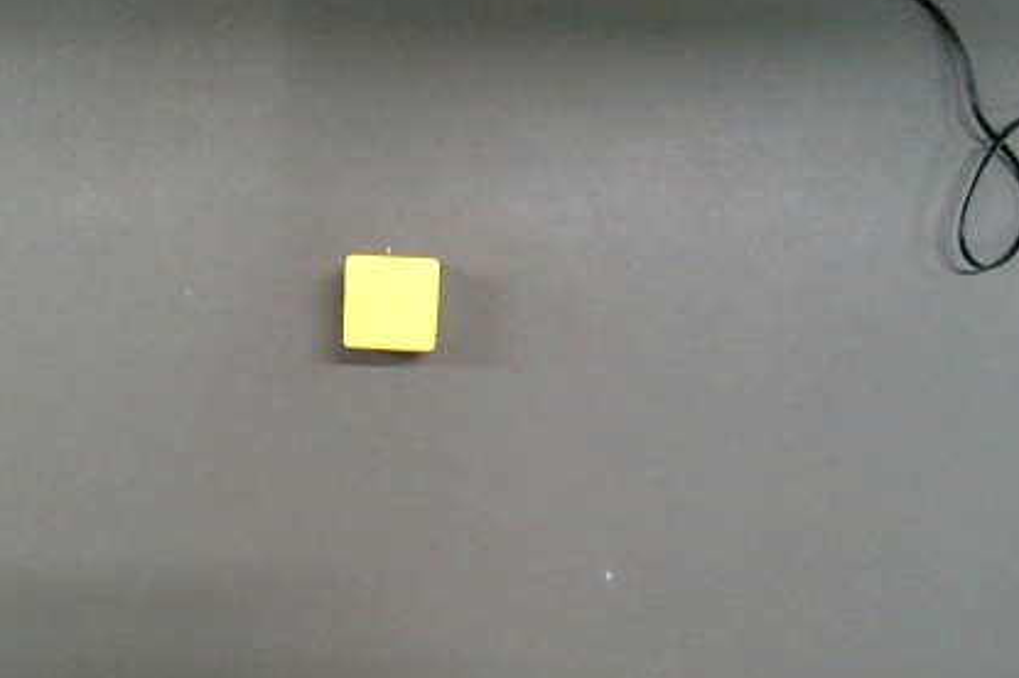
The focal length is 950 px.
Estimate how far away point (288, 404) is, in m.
0.570
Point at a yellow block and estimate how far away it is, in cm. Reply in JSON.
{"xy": [394, 291], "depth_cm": 50.8}
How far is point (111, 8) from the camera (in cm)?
54.4
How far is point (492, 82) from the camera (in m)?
0.541
